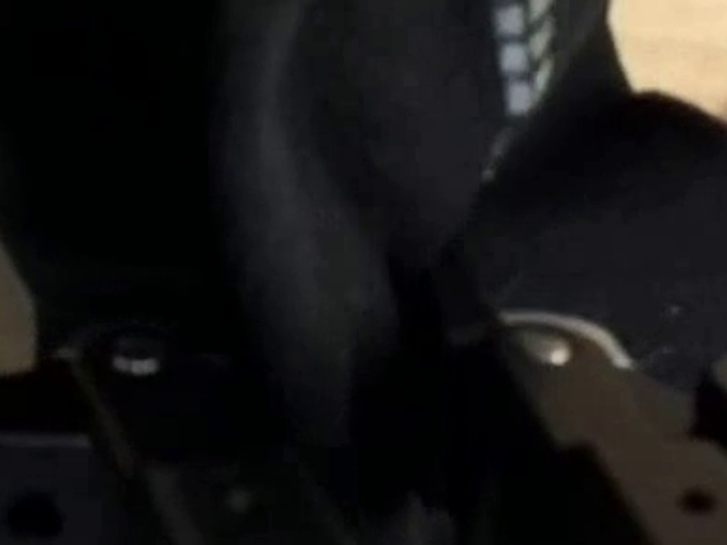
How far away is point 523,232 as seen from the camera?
175 mm

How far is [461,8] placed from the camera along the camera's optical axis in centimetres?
14.5

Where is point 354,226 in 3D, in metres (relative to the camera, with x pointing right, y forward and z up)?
(-0.001, 0.137, 0.005)

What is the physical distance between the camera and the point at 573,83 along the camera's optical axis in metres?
0.177

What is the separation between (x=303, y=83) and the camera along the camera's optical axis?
0.130 meters

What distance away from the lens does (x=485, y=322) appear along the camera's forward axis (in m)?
0.142

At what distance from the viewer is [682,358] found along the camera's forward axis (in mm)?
182

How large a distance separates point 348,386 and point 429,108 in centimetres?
3.0

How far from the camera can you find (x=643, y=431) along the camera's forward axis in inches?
4.52

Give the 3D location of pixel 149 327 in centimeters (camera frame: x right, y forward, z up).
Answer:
(-2.1, 13.2, -0.5)

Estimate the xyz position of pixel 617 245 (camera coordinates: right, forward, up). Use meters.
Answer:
(0.030, 0.178, 0.004)

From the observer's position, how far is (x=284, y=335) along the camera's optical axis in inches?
5.00

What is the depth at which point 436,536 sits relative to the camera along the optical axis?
14.5 centimetres
